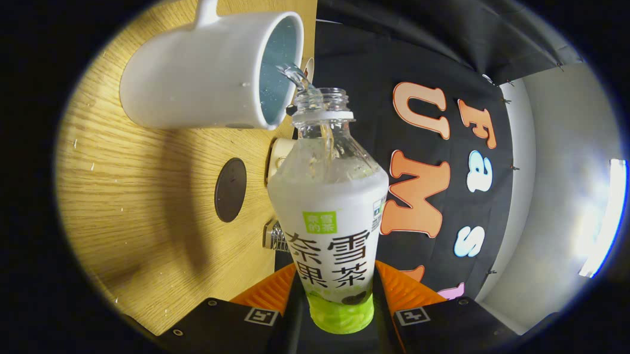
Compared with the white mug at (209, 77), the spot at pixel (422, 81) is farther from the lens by 27.2 inches.
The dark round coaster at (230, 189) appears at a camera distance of 8.6 inches.
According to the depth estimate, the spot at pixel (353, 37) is 28.7 inches from the camera.
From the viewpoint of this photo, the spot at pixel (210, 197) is 6.9 inches away.
